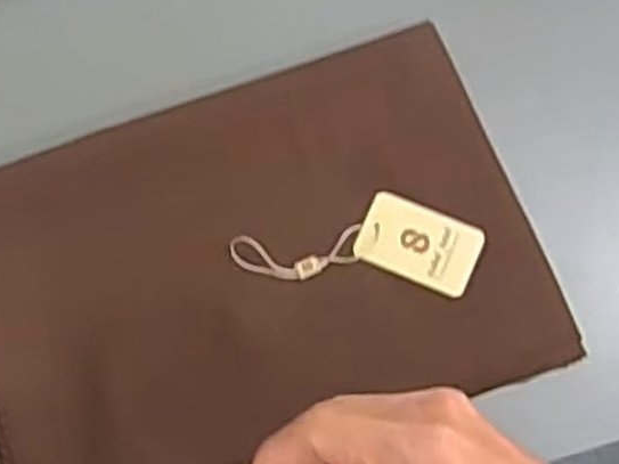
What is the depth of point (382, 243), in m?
0.483
